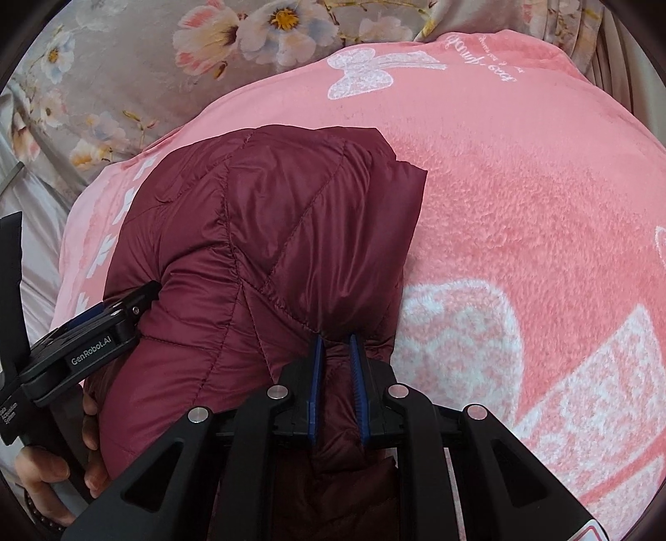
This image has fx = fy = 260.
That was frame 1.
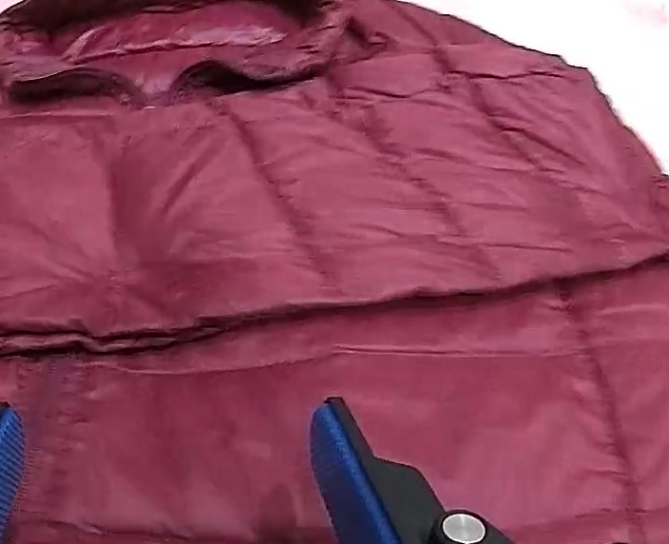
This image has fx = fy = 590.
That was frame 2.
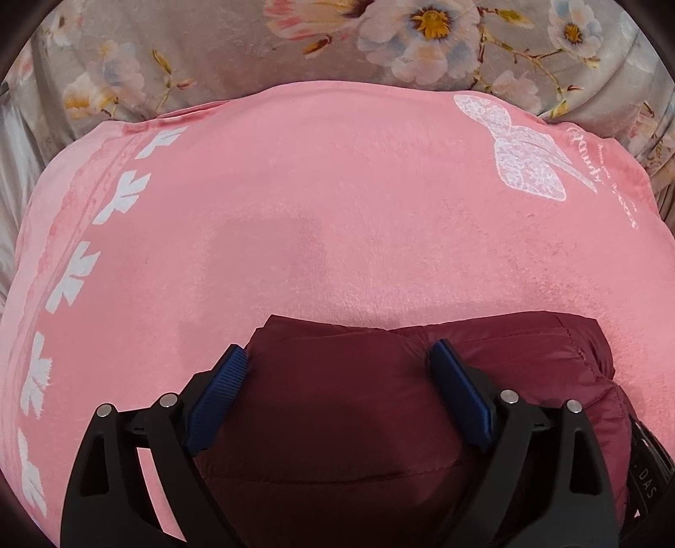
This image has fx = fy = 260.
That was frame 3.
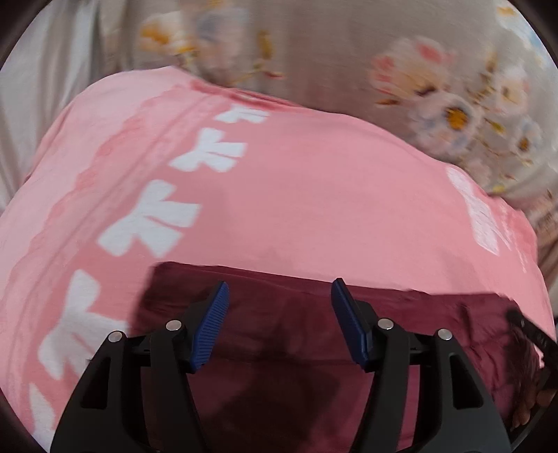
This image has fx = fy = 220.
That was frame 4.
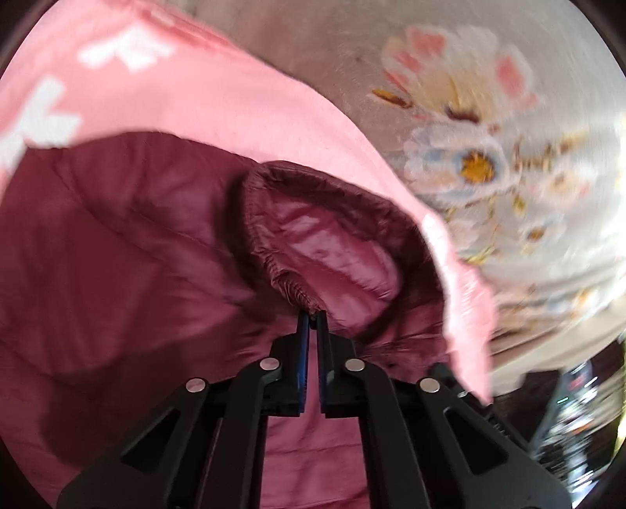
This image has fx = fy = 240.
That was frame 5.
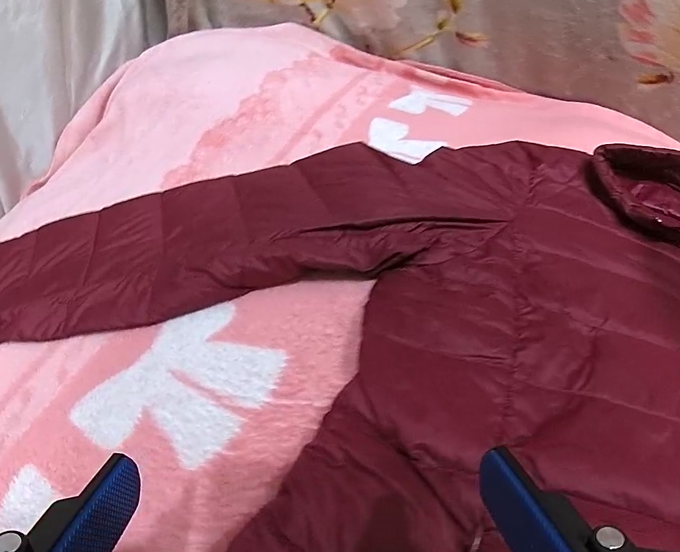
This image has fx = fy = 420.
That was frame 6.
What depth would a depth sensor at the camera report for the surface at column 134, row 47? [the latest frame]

About 50.4 cm

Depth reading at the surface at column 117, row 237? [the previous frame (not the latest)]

About 10.3 cm

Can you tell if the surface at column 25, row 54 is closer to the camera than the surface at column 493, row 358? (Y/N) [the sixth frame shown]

N

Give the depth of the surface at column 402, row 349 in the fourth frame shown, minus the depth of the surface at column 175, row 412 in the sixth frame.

-13.3 cm

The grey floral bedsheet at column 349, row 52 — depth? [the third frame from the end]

About 29.4 cm

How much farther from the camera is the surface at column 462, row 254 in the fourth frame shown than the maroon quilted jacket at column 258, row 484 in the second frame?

11.8 cm

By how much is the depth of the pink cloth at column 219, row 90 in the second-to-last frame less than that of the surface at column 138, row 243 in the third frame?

3.8 cm

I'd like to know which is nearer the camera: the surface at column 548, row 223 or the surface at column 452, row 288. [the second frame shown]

The surface at column 452, row 288

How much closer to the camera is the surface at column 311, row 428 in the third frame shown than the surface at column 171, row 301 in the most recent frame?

14.0 cm

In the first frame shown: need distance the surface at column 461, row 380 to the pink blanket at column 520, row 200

About 12.4 cm

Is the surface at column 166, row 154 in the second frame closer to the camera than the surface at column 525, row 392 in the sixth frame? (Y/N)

N

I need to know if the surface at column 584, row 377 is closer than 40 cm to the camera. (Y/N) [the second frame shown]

Y

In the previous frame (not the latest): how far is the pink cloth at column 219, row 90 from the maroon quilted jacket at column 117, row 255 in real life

About 18.3 cm

